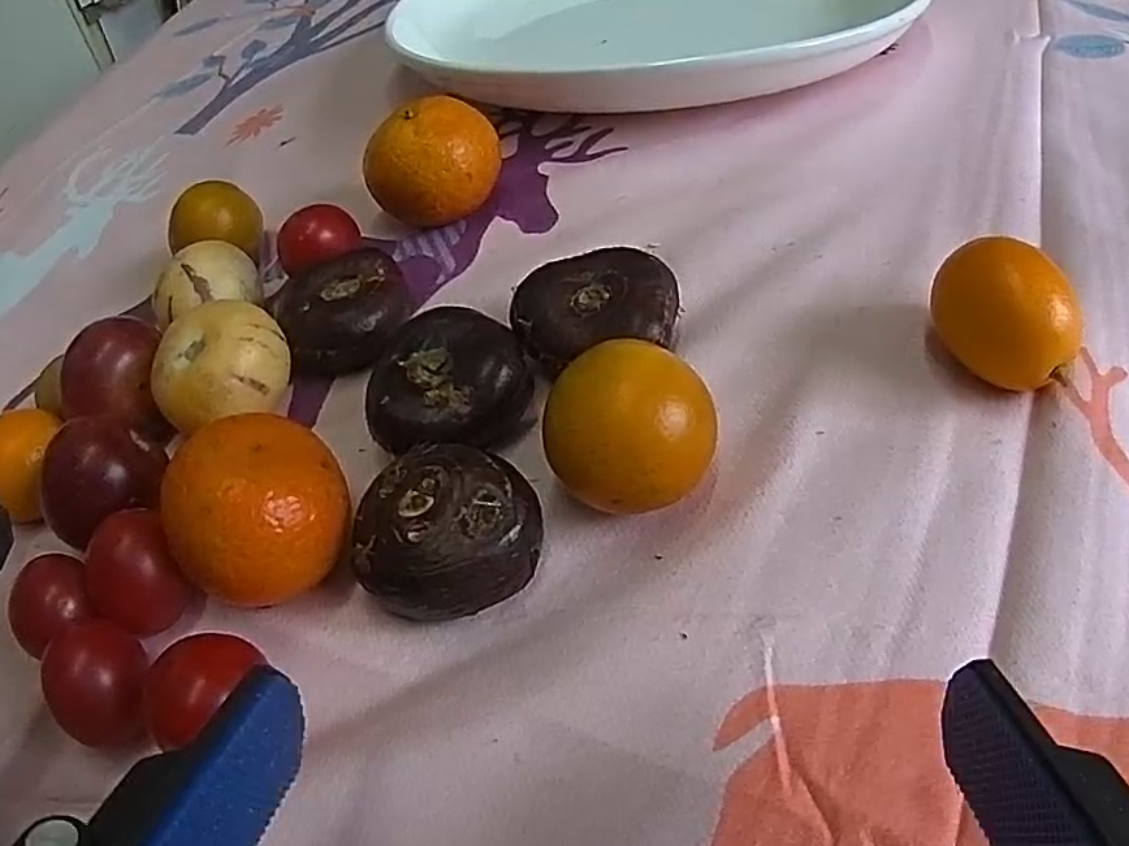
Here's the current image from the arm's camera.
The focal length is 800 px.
If a cursor that belongs on the round orange-yellow fruit at pixel (631,413) sat on the orange fruit at pixel (255,507) instead, which way would it be off, right or left?
Left.
If a cloth were dragged sideways across the view toward the left, which would be the final one it met, the round orange-yellow fruit at pixel (631,413) or the orange fruit at pixel (255,507)?
The orange fruit.
